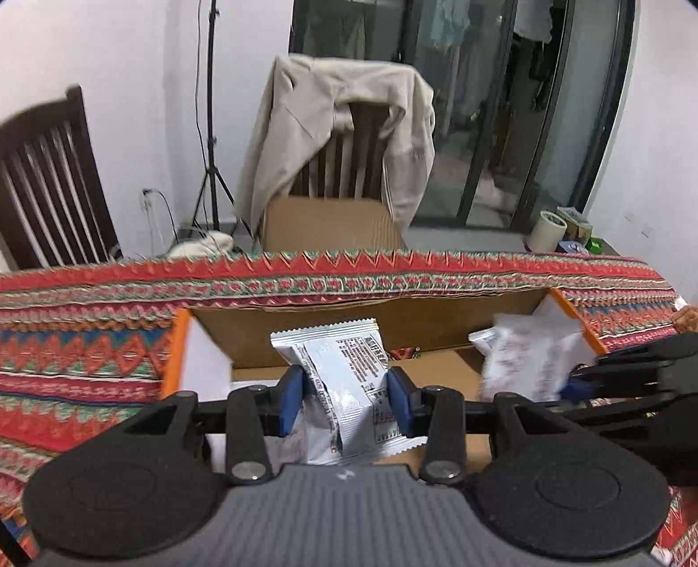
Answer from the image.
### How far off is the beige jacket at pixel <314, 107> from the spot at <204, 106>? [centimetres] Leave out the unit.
71.0

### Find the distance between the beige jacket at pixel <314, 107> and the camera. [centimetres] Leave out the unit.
85.2

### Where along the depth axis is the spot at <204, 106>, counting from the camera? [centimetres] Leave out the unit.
121.6

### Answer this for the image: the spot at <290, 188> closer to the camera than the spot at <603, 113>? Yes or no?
Yes.

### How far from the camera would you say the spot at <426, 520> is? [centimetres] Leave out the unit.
4.4

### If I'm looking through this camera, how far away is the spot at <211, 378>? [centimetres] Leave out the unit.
20.8

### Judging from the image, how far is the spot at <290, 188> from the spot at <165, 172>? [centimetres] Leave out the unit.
82.6

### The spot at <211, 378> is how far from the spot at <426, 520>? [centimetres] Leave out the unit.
19.8

